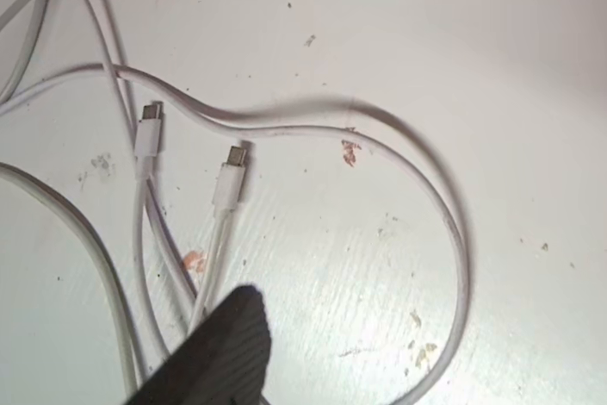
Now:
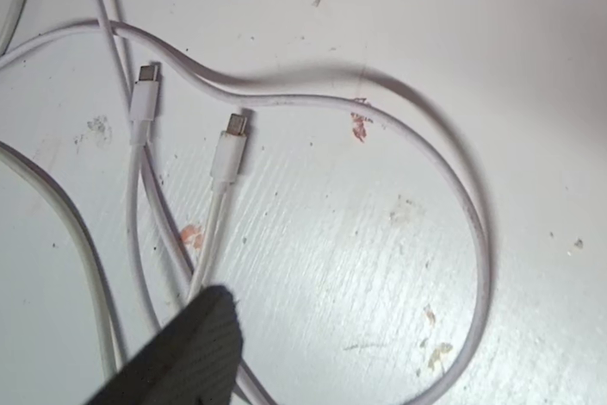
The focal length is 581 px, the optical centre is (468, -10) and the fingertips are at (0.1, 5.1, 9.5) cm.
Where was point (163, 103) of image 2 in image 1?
[165, 140]
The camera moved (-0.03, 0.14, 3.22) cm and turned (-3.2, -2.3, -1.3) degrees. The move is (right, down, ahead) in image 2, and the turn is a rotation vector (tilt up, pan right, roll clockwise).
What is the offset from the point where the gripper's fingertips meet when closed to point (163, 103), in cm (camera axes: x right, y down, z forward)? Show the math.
Same point in image 1: (165, 140)
Lens distortion: small
With the camera's turn undone = (165, 140) rotated by (3.2, 2.3, 1.3) degrees = (195, 97)
Shift in x = 195 - 163 = 32 px
Pixels from centre = 195 - 468 = -273 px
Depth = (focal length * move right - pixels from centre * move ahead) / shift = (581 * (-0.03) - (-273) * 3.22) / 32 = (-17.43 - (-879.06)) / 32 = 861.63 / 32 = 26.9 cm
Right of the camera ~ -14.2 cm
Down from the camera ~ 4.9 cm
From the fingertips = (right, down, depth) - fingertips = (-14.2, 4.9, 26.9) - (0.1, 5.1, 9.5) = (-14.3, -0.2, 17.4) cm
Is that point where the fingertips would close? no
